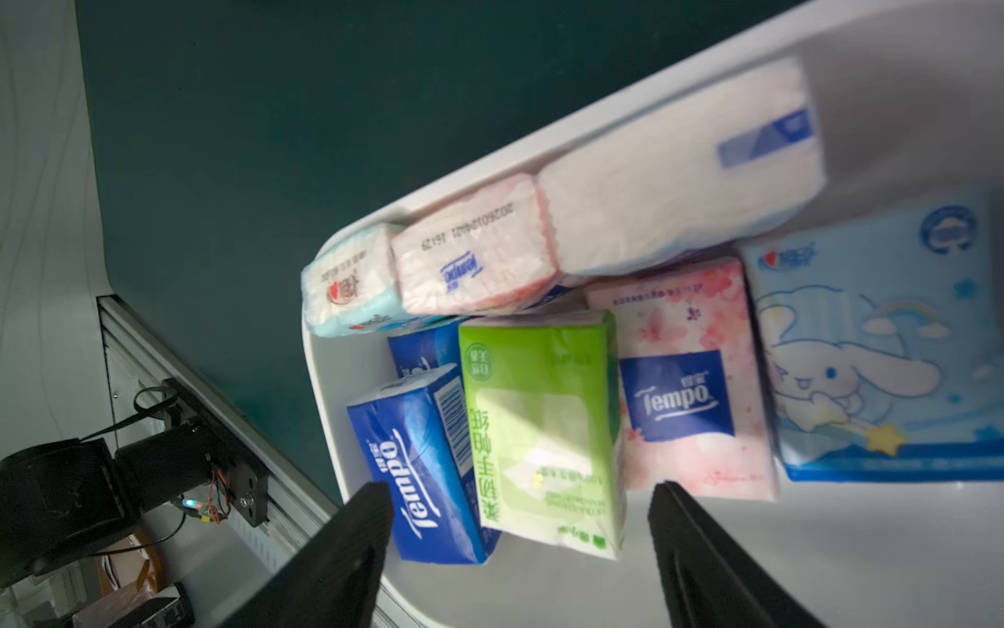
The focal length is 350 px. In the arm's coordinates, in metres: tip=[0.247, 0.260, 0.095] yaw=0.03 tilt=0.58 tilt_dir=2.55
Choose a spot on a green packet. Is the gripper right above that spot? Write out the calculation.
Green packet: pixel (537, 429)
Where the gripper would land: (556, 466)
Offset right in the image ≈ -0.007 m
Offset up in the image ≈ 0.010 m
Image right, in the arm's axes = (cos(yaw), sin(yaw)) = (cos(0.03), sin(0.03)) = (1.000, 0.030)
Image up, in the arm's axes = (-sin(yaw), cos(yaw)) = (-0.030, 1.000)
Move = offset right × image right + offset up × image up = -0.007 × (1.000, 0.030) + 0.010 × (-0.030, 1.000) = (-0.007, 0.010) m
Target = tip + move = (0.247, 0.260) + (-0.007, 0.010) = (0.240, 0.270) m
Distance to move = √((-0.007)² + 0.010²) = 0.012 m
Lined up (within 0.02 m)? 0.012 < 0.02, so yes
